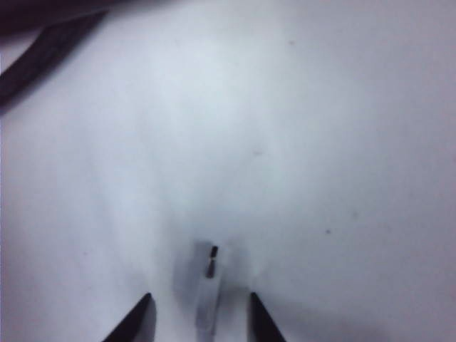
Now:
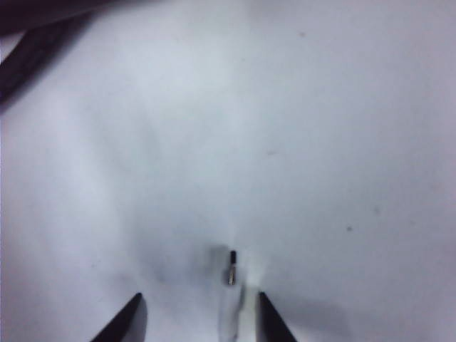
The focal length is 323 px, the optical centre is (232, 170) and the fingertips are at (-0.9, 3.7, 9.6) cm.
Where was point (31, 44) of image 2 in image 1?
[47, 42]
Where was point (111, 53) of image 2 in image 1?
[116, 54]
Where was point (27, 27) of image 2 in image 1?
[44, 24]
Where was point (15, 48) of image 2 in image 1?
[31, 45]
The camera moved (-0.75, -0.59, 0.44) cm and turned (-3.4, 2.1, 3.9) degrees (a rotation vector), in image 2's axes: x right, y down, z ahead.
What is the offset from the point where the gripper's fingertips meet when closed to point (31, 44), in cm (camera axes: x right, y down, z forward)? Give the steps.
In image 1: (47, 42)
Lens distortion: small
Without the rotation = (47, 42) rotated by (3.4, -2.1, -3.9) degrees = (17, 30)
Parallax in x = 17 - 31 = -14 px
Pixels from centre = 17 - 232 = -215 px
Depth = (focal length * move right - pixels from centre * move ahead) / parallax = (323 * (-0.75) - (-215) * 0.44) / (-14) = (-242.25 - (-94.6)) / (-14) = -147.65 / (-14) = 10.5 cm
Right of the camera = (x - centre x) * depth / focal length = (31 - 232) * 10.5 / 323 = -6.5 cm
Down from the camera = (y - centre y) * depth / focal length = (44 - 170) * 10.5 / 323 = -4.1 cm
From the fingertips = (right, down, depth) - fingertips = (-6.5, -4.1, 10.5) - (-0.9, 3.7, 9.6) = (-5.6, -7.8, 0.9) cm
Between the fingers? no
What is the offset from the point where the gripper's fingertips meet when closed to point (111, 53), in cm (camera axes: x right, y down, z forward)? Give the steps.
In image 1: (116, 54)
Lens distortion: small
Without the rotation = (116, 54) rotated by (3.4, -2.1, -3.9) degrees = (91, 39)
Parallax in x = 91 - 111 = -20 px
Pixels from centre = 91 - 232 = -141 px
Depth = (focal length * move right - pixels from centre * move ahead) / parallax = (323 * (-0.75) - (-141) * 0.44) / (-20) = (-242.25 - (-62.04)) / (-20) = -180.21 / (-20) = 9.0 cm
Right of the camera = (x - centre x) * depth / focal length = (111 - 232) * 9.0 / 323 = -3.4 cm
Down from the camera = (y - centre y) * depth / focal length = (53 - 170) * 9.0 / 323 = -3.3 cm
From the fingertips = (right, down, depth) - fingertips = (-3.4, -3.3, 9.0) - (-0.9, 3.7, 9.6) = (-2.5, -7.0, -0.6) cm
Between the fingers? no
